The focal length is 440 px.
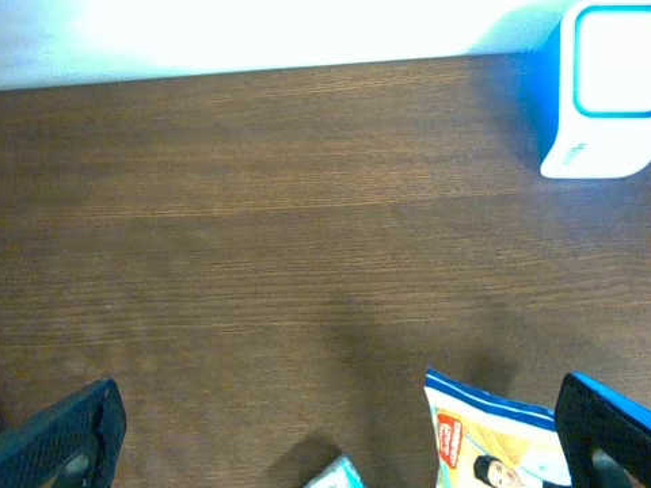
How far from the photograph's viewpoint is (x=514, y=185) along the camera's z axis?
15.29 inches

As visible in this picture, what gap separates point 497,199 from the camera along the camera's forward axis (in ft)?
1.264

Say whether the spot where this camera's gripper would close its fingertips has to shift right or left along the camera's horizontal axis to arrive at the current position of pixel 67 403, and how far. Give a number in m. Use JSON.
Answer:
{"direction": "left", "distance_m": 0.050}

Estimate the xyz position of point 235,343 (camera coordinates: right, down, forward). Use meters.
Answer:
(-0.073, 0.082, 0.363)

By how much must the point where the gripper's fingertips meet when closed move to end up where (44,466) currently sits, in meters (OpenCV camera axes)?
(-0.049, 0.003, -0.022)

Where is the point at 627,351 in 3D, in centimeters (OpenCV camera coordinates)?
(24.3, 8.7, 34.2)

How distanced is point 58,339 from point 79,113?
0.217m

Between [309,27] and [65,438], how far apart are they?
38.7 centimetres

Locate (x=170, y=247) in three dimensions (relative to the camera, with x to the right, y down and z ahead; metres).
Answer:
(-0.135, 0.003, 0.391)

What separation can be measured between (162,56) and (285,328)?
0.278 meters

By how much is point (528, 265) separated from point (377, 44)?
0.244m

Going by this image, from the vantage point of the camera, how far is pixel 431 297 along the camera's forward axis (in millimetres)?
364

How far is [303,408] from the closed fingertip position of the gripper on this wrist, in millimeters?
268

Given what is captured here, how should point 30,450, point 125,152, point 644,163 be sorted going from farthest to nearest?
point 125,152 → point 644,163 → point 30,450

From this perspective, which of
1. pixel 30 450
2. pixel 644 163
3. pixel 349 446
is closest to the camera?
pixel 30 450

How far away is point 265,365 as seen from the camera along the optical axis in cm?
35.7

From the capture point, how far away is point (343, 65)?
1.424 ft

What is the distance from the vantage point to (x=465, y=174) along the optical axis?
0.394 metres

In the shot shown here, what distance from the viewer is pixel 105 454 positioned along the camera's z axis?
0.090m

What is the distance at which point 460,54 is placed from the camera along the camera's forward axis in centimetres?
43.0

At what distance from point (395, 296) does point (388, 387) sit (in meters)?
0.073

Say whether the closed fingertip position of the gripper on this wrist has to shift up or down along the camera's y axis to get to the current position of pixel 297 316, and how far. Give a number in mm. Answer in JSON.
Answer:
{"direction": "down", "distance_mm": 26}

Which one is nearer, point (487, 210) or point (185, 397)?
point (185, 397)

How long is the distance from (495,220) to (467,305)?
0.266ft

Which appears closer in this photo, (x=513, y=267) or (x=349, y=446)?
(x=349, y=446)

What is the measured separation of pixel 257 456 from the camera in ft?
1.106
